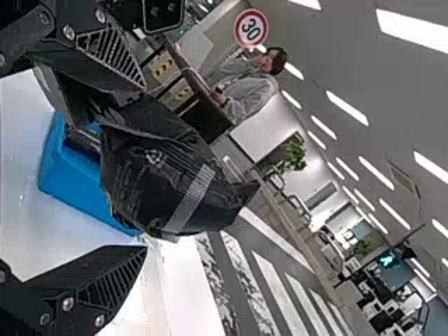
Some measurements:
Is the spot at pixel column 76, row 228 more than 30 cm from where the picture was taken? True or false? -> true
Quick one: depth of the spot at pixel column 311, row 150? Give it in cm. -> about 776.0 cm
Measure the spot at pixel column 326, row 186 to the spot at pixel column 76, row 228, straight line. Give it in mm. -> about 7915 mm
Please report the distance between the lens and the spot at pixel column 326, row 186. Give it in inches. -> about 307.4 in
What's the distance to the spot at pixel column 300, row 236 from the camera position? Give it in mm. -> about 6922 mm
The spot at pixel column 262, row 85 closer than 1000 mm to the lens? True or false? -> false
